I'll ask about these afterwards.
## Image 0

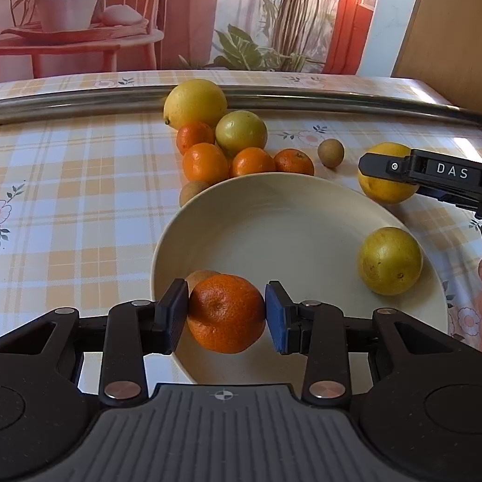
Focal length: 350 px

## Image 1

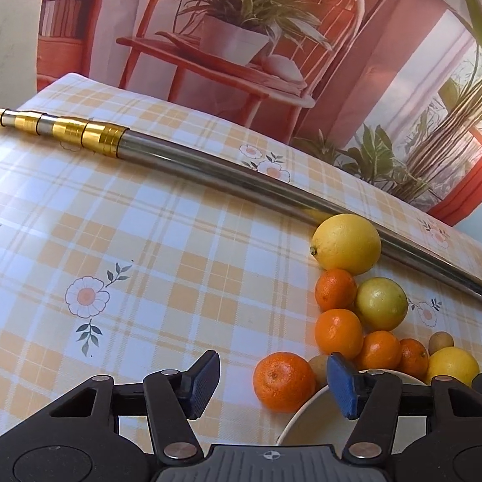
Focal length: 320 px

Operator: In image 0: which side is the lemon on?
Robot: Right
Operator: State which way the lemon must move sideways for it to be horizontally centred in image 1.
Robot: Left
